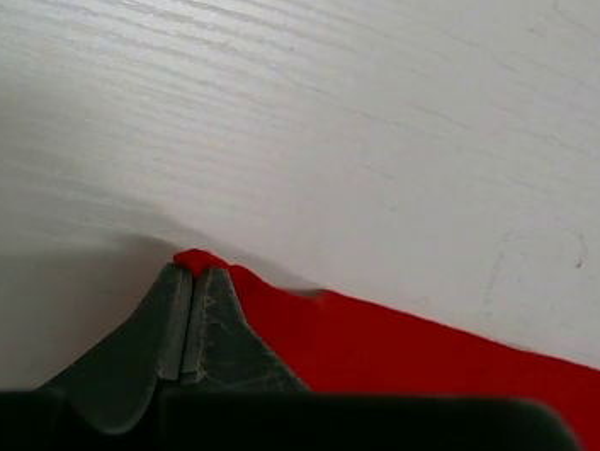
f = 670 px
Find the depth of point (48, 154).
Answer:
5.9 inches
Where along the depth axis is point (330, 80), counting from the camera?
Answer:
6.8 inches
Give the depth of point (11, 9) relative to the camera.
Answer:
5.4 inches
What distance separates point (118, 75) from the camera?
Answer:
5.9 inches
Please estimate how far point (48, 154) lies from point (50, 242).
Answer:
0.8 inches
